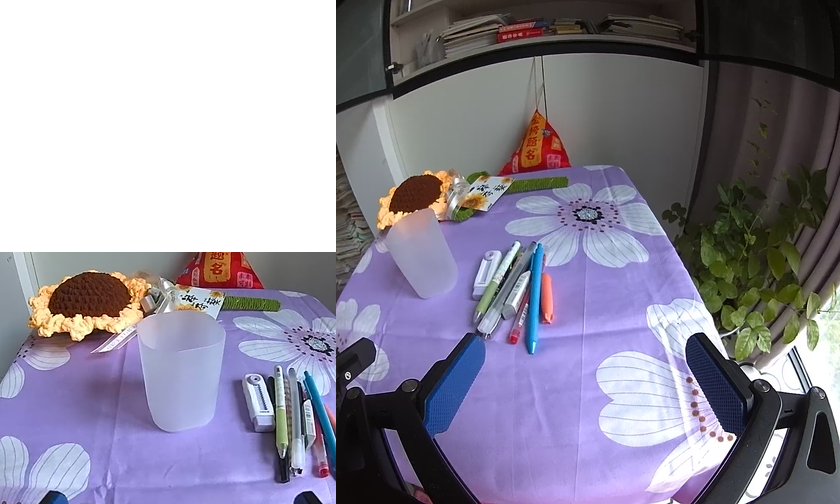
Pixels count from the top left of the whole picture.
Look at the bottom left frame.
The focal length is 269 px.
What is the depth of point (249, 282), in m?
0.528
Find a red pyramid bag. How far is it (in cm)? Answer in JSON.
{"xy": [219, 258], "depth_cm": 52.5}
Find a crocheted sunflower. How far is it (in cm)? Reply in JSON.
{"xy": [87, 305], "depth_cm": 34.1}
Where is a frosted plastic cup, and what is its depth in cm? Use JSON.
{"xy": [181, 370], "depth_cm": 20.7}
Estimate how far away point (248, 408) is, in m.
0.284
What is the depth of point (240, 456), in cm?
24.2
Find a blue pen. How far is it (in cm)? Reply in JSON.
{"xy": [325, 426], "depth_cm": 24.9}
